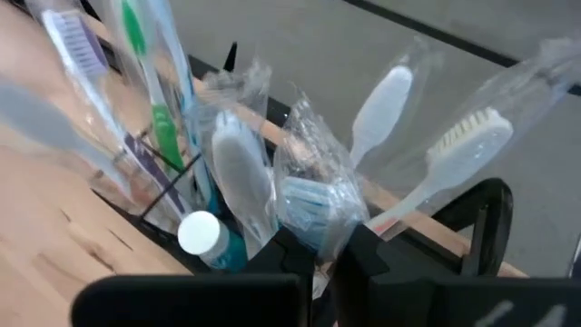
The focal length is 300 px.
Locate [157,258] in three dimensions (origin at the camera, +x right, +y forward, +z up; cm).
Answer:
(-11.2, 24.6, -7.9)

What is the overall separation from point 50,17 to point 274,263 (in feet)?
0.484

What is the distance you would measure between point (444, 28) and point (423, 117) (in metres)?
0.614

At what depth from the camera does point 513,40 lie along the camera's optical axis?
4.965 feet

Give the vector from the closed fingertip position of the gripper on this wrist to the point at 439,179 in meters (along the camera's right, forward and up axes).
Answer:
(0.045, 0.000, 0.013)

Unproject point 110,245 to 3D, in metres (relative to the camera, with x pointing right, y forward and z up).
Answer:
(-0.155, 0.252, -0.070)

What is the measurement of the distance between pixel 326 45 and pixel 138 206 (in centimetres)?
152.1

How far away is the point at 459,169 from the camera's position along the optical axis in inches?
4.12

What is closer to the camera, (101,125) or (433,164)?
(433,164)

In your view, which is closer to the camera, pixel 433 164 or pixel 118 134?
pixel 433 164

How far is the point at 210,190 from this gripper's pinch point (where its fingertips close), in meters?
0.121

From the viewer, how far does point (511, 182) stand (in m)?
1.190

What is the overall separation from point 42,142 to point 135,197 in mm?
68

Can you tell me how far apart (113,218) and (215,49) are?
1430 millimetres

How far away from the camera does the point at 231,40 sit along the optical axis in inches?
60.99

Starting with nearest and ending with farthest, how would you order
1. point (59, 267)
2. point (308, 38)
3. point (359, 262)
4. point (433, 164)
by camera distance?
1. point (359, 262)
2. point (433, 164)
3. point (59, 267)
4. point (308, 38)

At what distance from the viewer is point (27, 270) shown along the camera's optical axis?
0.244 meters

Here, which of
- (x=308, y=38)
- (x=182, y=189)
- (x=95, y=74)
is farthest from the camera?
(x=308, y=38)

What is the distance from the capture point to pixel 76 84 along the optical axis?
0.143m

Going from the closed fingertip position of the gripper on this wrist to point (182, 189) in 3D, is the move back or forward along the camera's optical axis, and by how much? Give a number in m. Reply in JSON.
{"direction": "forward", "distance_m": 0.079}

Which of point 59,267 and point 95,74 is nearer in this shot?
point 95,74

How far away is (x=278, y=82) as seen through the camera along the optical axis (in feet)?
4.649

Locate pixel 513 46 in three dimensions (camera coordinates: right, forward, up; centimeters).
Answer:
(114.1, 149.4, 60.1)

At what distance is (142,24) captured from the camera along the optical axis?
0.395 feet

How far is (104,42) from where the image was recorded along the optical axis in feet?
1.103

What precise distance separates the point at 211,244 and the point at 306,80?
134.4 cm

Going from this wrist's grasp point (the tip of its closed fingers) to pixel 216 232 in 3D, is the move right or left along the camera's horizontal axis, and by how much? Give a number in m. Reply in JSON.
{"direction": "left", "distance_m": 0.050}
